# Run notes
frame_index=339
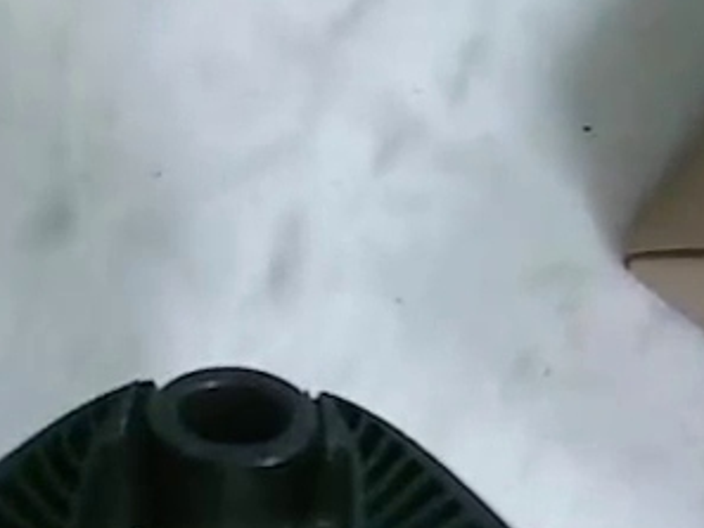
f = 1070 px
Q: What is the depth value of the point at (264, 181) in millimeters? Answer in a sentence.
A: The image puts the point at (264, 181) at a depth of 165 millimetres.
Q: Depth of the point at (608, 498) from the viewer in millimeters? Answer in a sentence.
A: The point at (608, 498) sits 179 millimetres from the camera.
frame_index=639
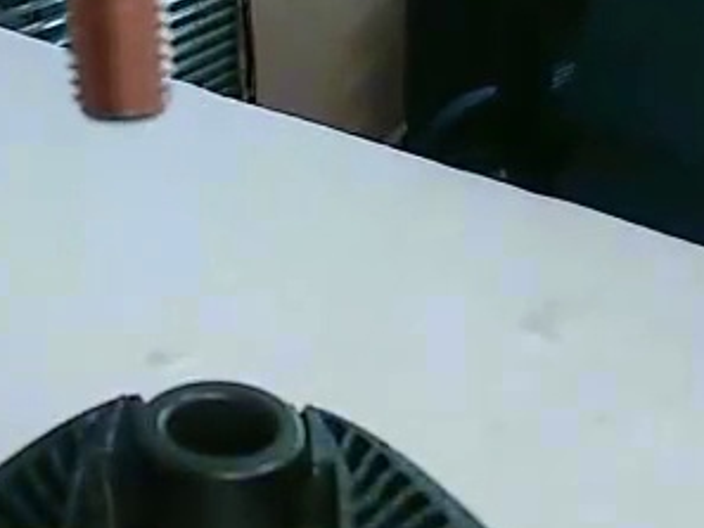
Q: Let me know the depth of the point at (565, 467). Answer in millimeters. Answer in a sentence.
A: The camera sees the point at (565, 467) at a depth of 326 millimetres.
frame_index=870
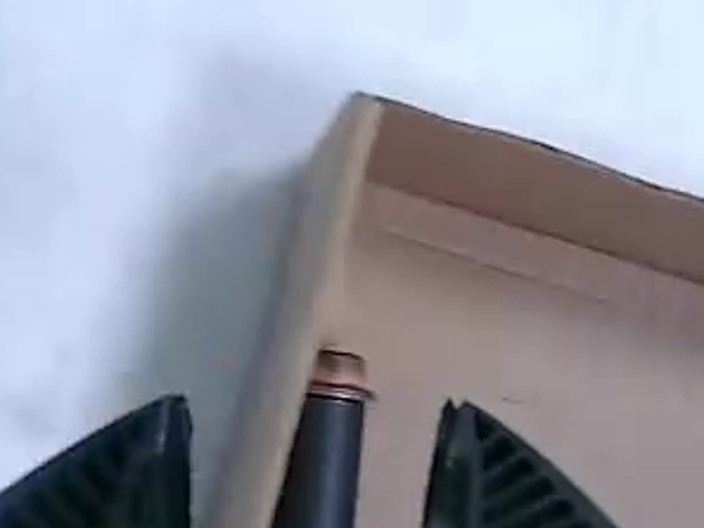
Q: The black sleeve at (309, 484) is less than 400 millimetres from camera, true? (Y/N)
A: Y
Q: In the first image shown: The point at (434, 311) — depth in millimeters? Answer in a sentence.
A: The point at (434, 311) is at a depth of 172 millimetres.
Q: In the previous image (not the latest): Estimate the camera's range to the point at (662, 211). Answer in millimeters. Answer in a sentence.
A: Seen from the camera, the point at (662, 211) lies at a depth of 632 millimetres.
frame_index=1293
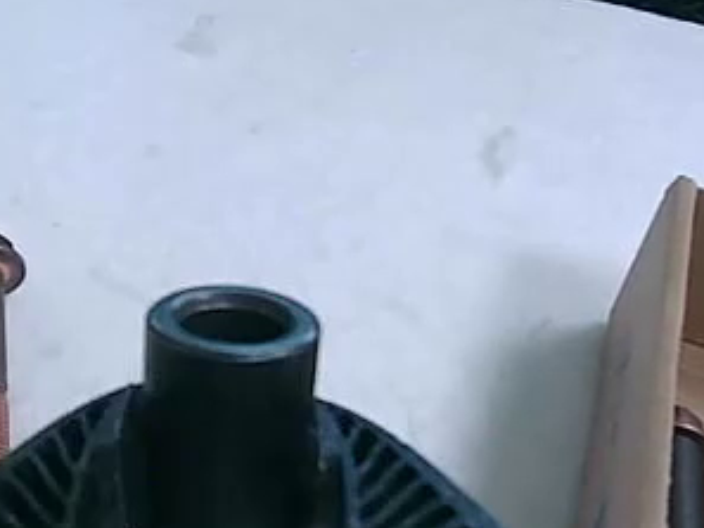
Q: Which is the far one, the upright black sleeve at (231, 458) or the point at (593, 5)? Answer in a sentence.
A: In terms of distance to the camera, between the upright black sleeve at (231, 458) and the point at (593, 5) the larger belongs to the point at (593, 5).
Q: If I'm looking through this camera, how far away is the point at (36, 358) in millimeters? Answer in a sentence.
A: Relative to the camera, the point at (36, 358) sits at a depth of 256 millimetres.
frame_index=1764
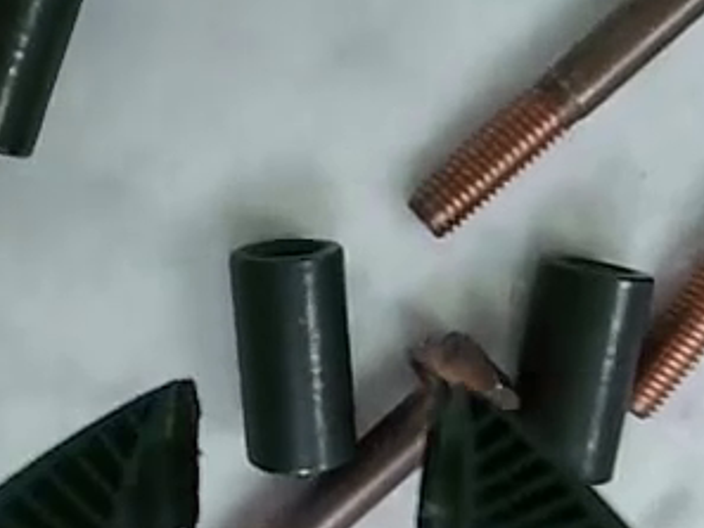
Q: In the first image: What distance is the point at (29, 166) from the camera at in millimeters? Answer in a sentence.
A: In camera coordinates, the point at (29, 166) has a depth of 155 millimetres.
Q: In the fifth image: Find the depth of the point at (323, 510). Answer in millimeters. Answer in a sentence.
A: The depth of the point at (323, 510) is 174 millimetres.
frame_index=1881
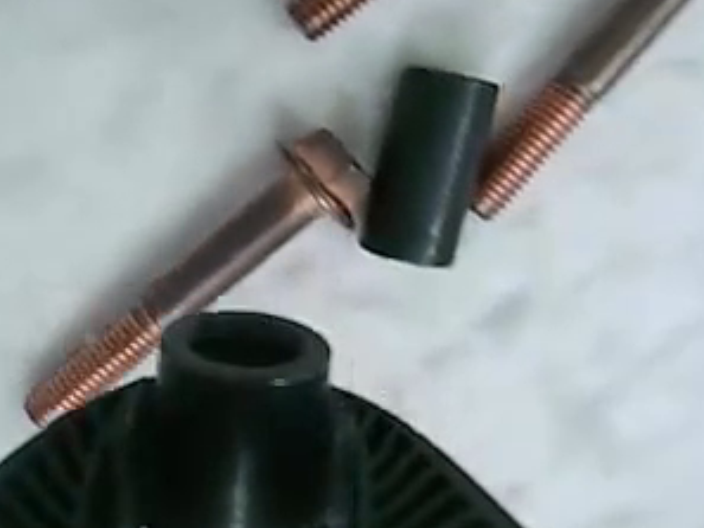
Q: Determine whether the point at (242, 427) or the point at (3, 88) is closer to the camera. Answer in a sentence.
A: Weighing the point at (242, 427) against the point at (3, 88) for camera distance, the nearer is the point at (242, 427).
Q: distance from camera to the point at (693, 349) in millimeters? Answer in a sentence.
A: The depth of the point at (693, 349) is 225 millimetres.
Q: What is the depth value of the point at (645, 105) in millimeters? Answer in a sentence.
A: As far as I can tell, the point at (645, 105) is 212 millimetres from the camera.
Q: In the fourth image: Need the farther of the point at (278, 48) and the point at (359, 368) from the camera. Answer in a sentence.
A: Looking at the point at (278, 48) and the point at (359, 368), the one further back is the point at (278, 48).
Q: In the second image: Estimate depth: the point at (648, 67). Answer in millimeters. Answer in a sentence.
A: The distance between the lens and the point at (648, 67) is 593 millimetres.
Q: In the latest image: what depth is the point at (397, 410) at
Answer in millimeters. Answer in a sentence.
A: Looking through the camera, the point at (397, 410) is about 213 millimetres away.
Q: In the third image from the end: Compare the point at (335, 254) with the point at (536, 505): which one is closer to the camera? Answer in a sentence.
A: Between the point at (335, 254) and the point at (536, 505), the one that comes first in depth is the point at (536, 505).
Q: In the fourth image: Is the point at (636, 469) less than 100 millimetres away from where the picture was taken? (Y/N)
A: N
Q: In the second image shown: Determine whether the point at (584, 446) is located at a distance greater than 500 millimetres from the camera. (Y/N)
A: N
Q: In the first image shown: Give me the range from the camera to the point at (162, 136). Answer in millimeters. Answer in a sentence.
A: The camera is separated from the point at (162, 136) by 161 millimetres.
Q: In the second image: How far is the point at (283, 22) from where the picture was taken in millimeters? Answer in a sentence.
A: The distance from the camera to the point at (283, 22) comes out to 1700 millimetres.
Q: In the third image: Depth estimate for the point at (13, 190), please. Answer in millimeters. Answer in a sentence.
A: The point at (13, 190) is at a depth of 229 millimetres.
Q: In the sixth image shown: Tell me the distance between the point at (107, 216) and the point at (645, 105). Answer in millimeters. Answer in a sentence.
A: The 3D distance between the point at (107, 216) and the point at (645, 105) comes to 105 millimetres.
